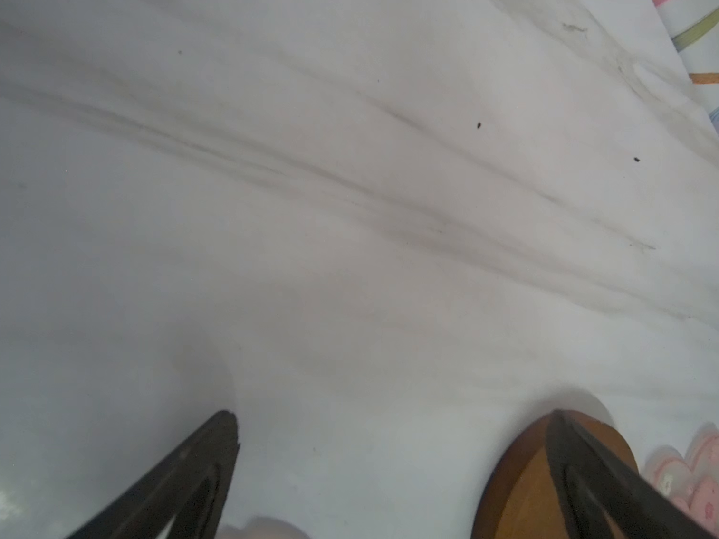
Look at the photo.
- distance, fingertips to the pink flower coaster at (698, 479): 26.1 centimetres
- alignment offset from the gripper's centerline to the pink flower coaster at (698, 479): 21.0 centimetres right, 14.0 centimetres down
